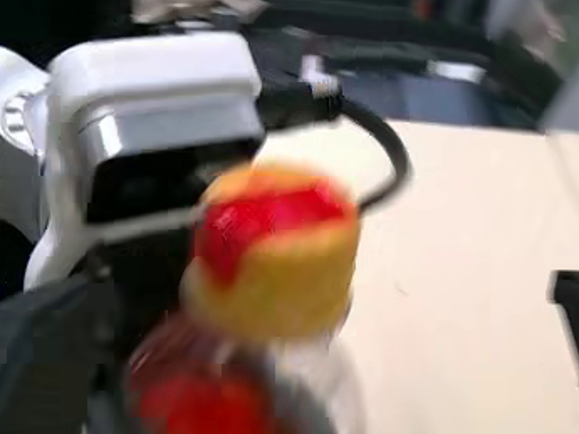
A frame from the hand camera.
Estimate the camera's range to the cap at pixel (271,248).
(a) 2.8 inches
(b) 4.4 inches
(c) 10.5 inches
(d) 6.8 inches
b

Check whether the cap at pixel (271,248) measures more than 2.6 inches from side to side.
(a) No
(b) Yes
a

